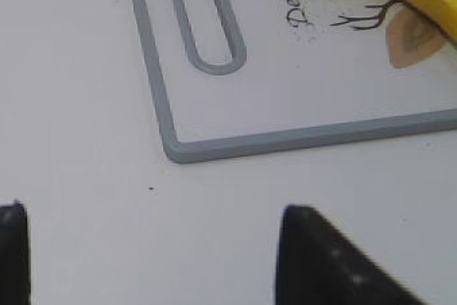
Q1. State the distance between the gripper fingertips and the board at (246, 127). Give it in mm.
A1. 292 millimetres.

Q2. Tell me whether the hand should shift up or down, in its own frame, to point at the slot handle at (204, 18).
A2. Down.

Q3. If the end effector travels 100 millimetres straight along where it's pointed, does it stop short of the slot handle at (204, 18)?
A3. Yes.

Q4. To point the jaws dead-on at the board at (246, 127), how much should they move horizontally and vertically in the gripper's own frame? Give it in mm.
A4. Right by 61 millimetres, down by 97 millimetres.

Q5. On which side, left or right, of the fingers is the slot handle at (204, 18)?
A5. Right.

